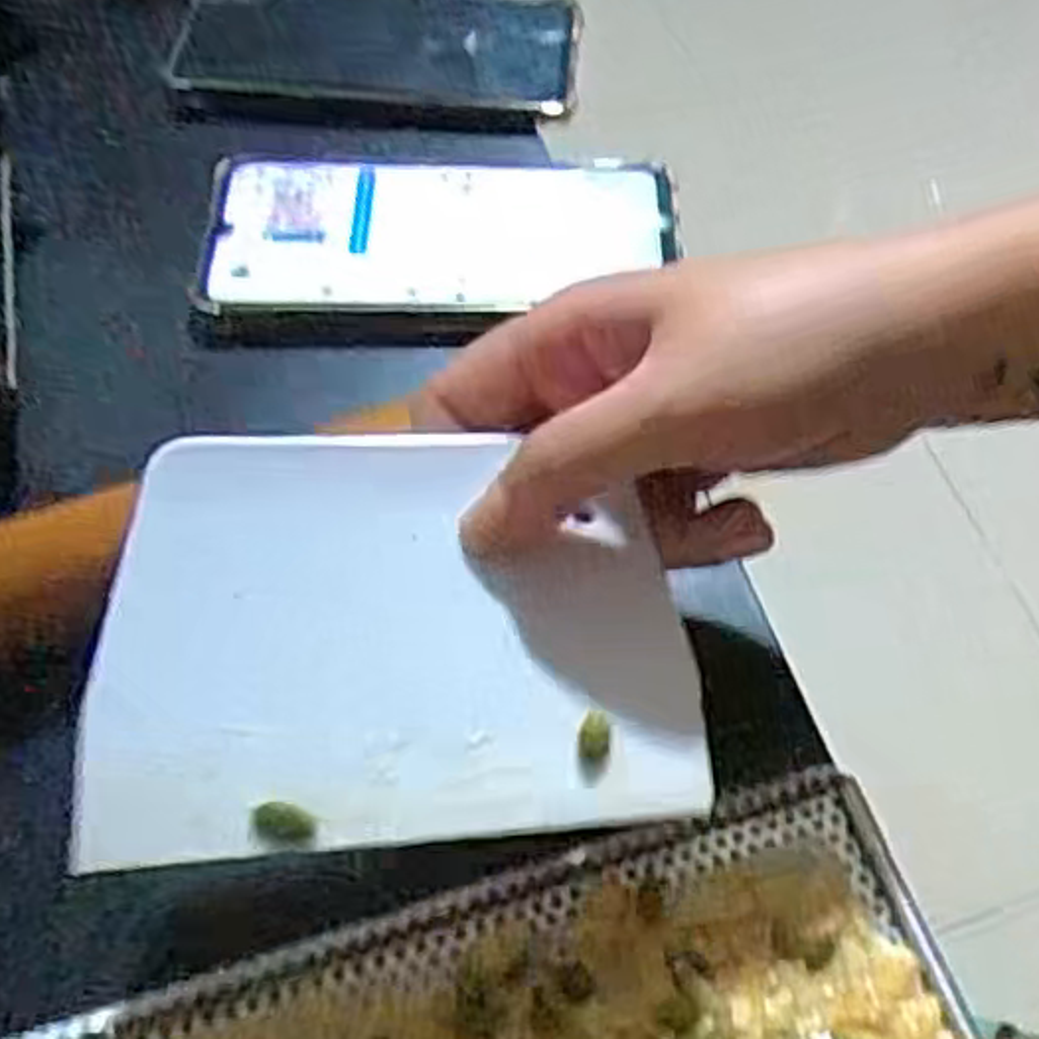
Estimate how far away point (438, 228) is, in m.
0.424
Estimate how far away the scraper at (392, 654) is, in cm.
26.6
